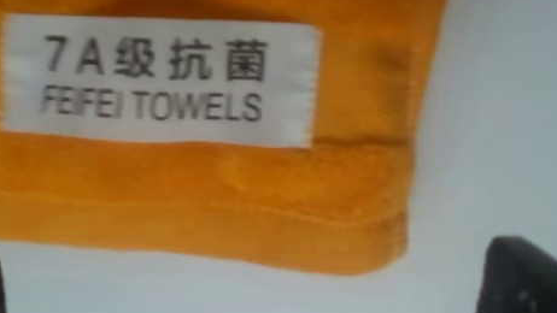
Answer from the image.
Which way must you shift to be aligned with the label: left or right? left
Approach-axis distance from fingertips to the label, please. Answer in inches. ~2.4 inches
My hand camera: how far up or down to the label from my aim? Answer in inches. 0.4 inches up
